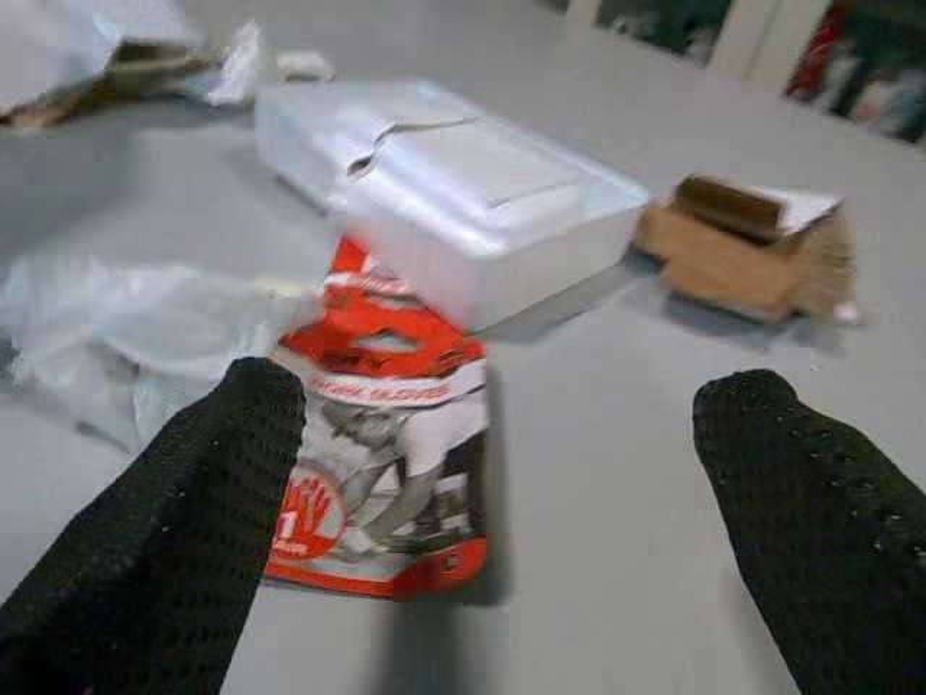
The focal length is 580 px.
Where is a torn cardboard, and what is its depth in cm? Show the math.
Position in the image: (763, 254)
Opposite edges: (636, 235), (852, 266)
Size in pixels = √((852 - 636)² + (266 - 235)²) = 218 px
Physical size ≈ 9.7 cm
Depth = focal length × physical size / size in pixels = 580 × 9.7 / 218 = 25.8 cm
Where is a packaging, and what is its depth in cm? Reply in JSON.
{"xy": [381, 514], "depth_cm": 14.1}
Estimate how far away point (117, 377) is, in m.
0.15
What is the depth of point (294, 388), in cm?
9.1
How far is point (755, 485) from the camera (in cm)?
8.2
